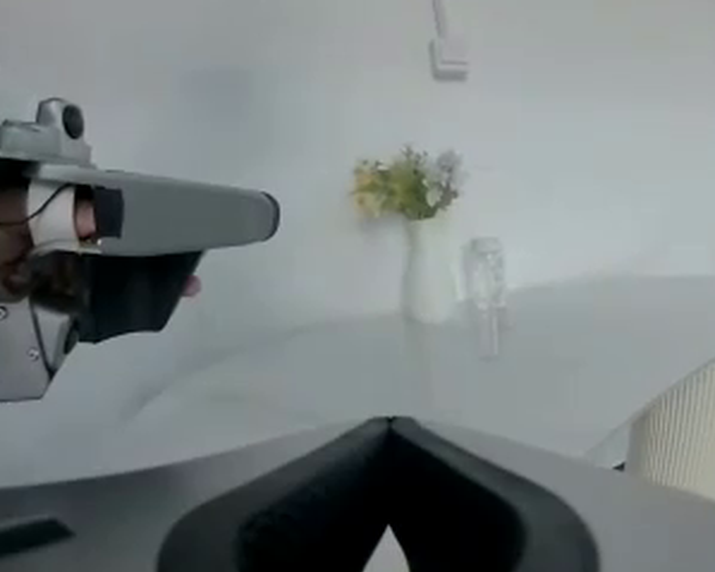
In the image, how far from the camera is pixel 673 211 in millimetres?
906

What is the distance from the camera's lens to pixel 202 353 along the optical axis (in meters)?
0.796

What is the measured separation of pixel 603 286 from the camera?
0.801 metres

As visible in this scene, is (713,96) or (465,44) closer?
(465,44)

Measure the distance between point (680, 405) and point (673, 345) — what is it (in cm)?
24.4

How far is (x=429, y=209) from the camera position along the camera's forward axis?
66.1 cm

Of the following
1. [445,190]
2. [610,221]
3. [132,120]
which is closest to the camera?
[445,190]

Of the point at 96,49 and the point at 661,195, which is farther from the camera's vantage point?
the point at 661,195

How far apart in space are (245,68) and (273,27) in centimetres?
12.3

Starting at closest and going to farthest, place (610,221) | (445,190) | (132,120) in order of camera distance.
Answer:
(445,190) → (132,120) → (610,221)

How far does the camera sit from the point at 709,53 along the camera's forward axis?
0.854 metres

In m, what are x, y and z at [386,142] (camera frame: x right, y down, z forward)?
(0.062, -0.328, 0.781)

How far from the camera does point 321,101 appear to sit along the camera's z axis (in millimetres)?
752

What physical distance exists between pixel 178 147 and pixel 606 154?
1.124 meters

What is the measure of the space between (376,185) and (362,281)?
0.253 metres

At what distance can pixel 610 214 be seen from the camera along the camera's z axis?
0.875 metres

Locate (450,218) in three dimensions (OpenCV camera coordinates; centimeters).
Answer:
(21.8, -15.6, 81.5)

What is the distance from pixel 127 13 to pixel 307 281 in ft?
2.611

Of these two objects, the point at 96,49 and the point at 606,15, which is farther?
the point at 606,15

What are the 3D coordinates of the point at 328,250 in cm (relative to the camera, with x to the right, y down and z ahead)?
(-6.5, -7.9, 80.1)

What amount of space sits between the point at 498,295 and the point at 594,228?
0.416 meters

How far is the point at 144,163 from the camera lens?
0.723 metres

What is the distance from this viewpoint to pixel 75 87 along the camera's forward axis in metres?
0.675
